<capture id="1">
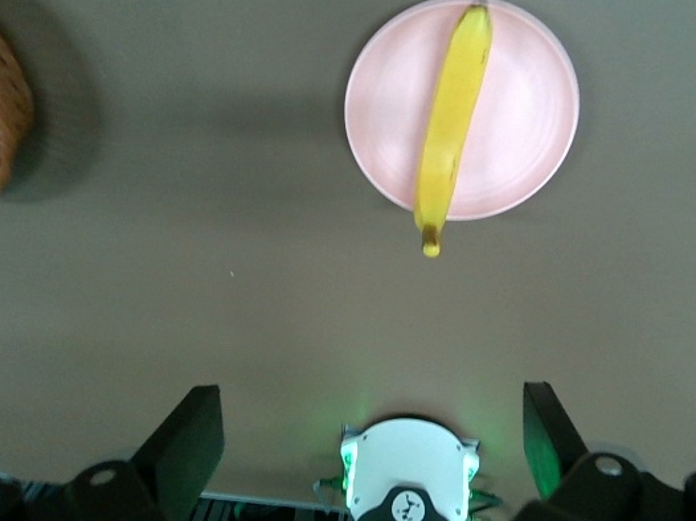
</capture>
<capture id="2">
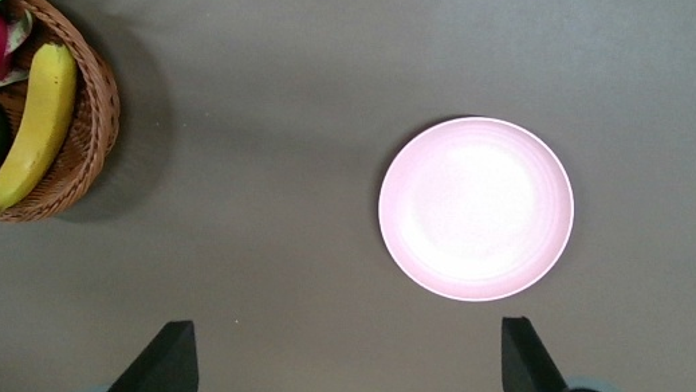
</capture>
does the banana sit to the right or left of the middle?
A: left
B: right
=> A
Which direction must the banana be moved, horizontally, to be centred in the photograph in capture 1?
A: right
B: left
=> B
